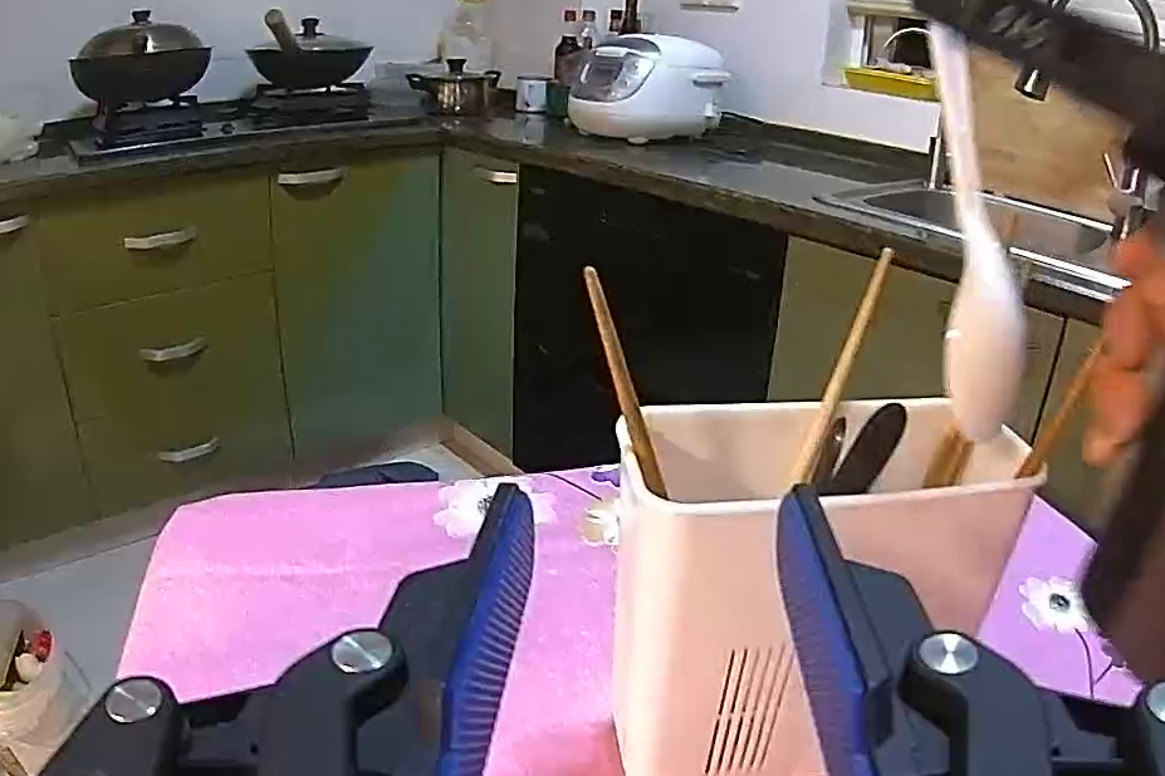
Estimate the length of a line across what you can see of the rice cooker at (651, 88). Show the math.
Actual size ≈ 29.6 cm
Edge pixels: (572, 80), (719, 95)
Size in pixels = √((719 − 572)² + (95 − 80)²) = 148 px
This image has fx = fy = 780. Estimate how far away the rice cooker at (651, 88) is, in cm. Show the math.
Depth = focal length × actual size / size in pixels = 780 × 29.6 / 148 = 156.0 cm
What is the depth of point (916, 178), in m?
1.416
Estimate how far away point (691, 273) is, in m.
1.209
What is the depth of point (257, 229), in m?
1.359
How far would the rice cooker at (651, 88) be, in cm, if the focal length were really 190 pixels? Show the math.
Depth = focal length × actual size / size in pixels = 190 × 29.6 / 148 = 38.0 cm
